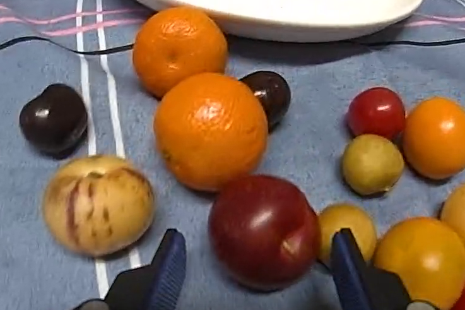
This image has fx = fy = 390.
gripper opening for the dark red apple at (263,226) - 3 cm
